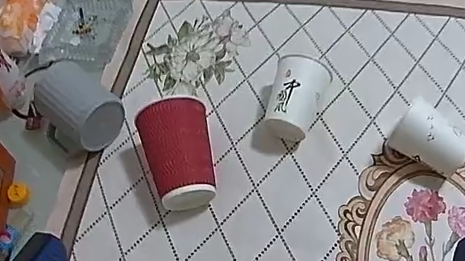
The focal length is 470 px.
Operator: To push the white cup @ (429, 137) away from the grey cup @ (79, 109), should I put my hand on the right or left side of the white cup @ (429, 137), as seen from the camera?
Robot: left
Operator: Which has fewer pixel columns between it and the image's right edge: the grey cup @ (79, 109) or the white cup @ (429, 137)?
Robot: the white cup
